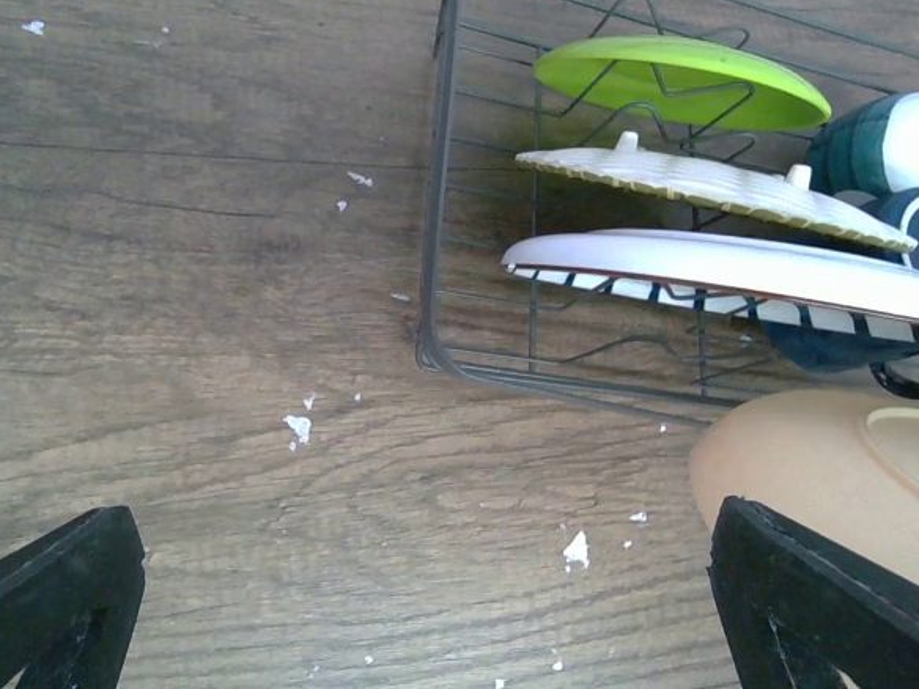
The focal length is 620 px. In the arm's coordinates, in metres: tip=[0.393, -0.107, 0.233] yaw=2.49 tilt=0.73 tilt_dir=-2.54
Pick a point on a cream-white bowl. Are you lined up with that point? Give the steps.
Cream-white bowl: at (811, 469)
Going straight down, the gripper lands at: (307, 496)
Gap right in the picture ≈ 0.113 m
Gap up in the picture ≈ 0.009 m
Picture right, in the arm's axes = (cos(yaw), sin(yaw)) = (cos(2.49), sin(2.49)) = (-0.795, 0.606)
Picture up, in the arm's axes = (-sin(yaw), cos(yaw)) = (-0.606, -0.795)
Move = gap right × picture right + gap up × picture up = 0.113 × (-0.795, 0.606) + 0.009 × (-0.606, -0.795) = (-0.095, 0.061) m
New position = tip + move = (0.393, -0.107) + (-0.095, 0.061) = (0.298, -0.046) m
Distance to move = √((-0.095)² + 0.061²) = 0.113 m
Lined up (within 0.02 m)? 0.113 ≥ 0.02, so no
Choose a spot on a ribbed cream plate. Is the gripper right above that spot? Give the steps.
Ribbed cream plate: at (699, 178)
Going straight down, the gripper lands at: (307, 496)
Gap right in the picture ≈ 0.129 m
Gap up in the picture ≈ 0.116 m
Picture right, in the arm's axes = (cos(yaw), sin(yaw)) = (cos(2.49), sin(2.49)) = (-0.795, 0.606)
Picture up, in the arm's axes = (-sin(yaw), cos(yaw)) = (-0.606, -0.795)
Move = gap right × picture right + gap up × picture up = 0.129 × (-0.795, 0.606) + 0.116 × (-0.606, -0.795) = (-0.173, -0.014) m
New position = tip + move = (0.393, -0.107) + (-0.173, -0.014) = (0.220, -0.121) m
Distance to move = √((-0.173)² + (-0.014)²) = 0.174 m
Lined up (within 0.02 m)? 0.174 ≥ 0.02, so no
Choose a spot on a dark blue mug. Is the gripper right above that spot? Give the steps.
Dark blue mug: at (894, 210)
Going straight down, the gripper lands at: (307, 496)
Gap right in the picture ≈ 0.276 m
Gap up in the picture ≈ 0.135 m
Picture right, in the arm's axes = (cos(yaw), sin(yaw)) = (cos(2.49), sin(2.49)) = (-0.795, 0.606)
Picture up, in the arm's axes = (-sin(yaw), cos(yaw)) = (-0.606, -0.795)
Move = gap right × picture right + gap up × picture up = 0.276 × (-0.795, 0.606) + 0.135 × (-0.606, -0.795) = (-0.301, 0.060) m
New position = tip + move = (0.393, -0.107) + (-0.301, 0.060) = (0.092, -0.047) m
Distance to move = √((-0.301)² + 0.060²) = 0.307 m
Lined up (within 0.02 m)? 0.307 ≥ 0.02, so no
